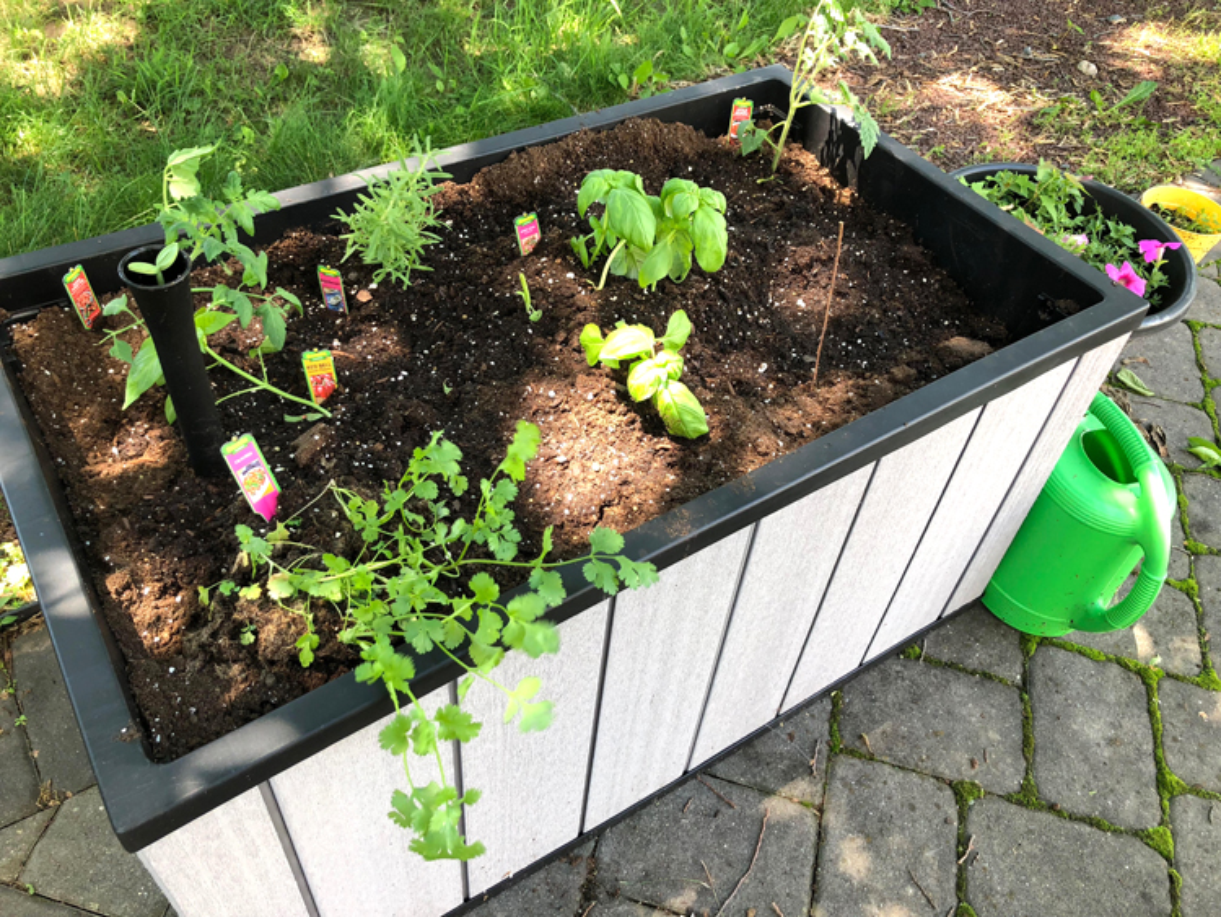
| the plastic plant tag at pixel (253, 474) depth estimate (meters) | 1.064 |
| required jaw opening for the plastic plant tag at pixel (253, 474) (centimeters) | 3.0 |
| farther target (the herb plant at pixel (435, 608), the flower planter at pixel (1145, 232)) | flower planter |
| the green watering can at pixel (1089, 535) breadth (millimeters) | 171 |
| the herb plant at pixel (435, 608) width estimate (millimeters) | 336 |
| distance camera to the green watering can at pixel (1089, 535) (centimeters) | 143.0 |
